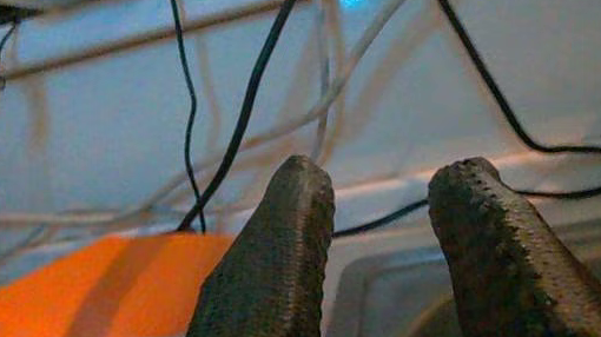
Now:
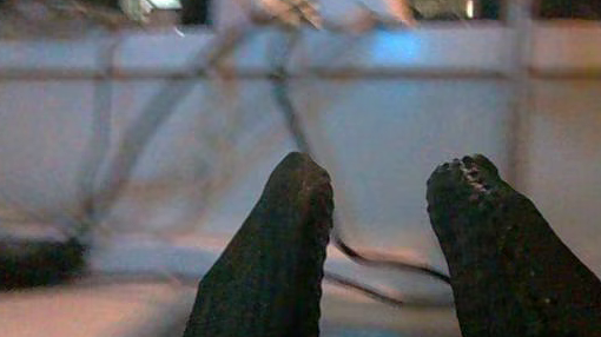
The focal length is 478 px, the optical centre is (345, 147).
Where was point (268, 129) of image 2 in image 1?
[385, 41]
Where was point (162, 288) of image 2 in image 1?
hidden
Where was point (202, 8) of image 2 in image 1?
out of view
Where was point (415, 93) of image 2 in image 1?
out of view
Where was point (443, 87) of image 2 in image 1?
out of view
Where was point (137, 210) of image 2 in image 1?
[247, 177]
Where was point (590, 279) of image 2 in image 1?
on the gripper
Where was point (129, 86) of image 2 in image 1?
[206, 35]
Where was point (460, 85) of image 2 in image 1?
out of view
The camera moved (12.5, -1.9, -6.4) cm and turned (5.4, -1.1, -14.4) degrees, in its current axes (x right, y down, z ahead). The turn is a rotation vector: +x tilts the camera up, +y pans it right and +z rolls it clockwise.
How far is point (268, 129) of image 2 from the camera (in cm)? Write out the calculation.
In image 1: (385, 41)
Lens distortion: small
Without the rotation = (385, 41) rotated by (-5.4, 1.1, 14.4) degrees = (413, 101)
Disparity in x = 413 - 268 = 145 px
Pixels from centre = 413 - 345 = 68 px
Depth = (focal length * move right - pixels from centre * move ahead) / disparity = (478 * 12.5 - 68 * (-6.4)) / 145 = (5975 - (-435.2)) / 145 = 6410.2 / 145 = 44.2 cm
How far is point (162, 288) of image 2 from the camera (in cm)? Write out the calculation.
In image 1: hidden, so can't triangulate
Depth by eye ~ 45.2 cm
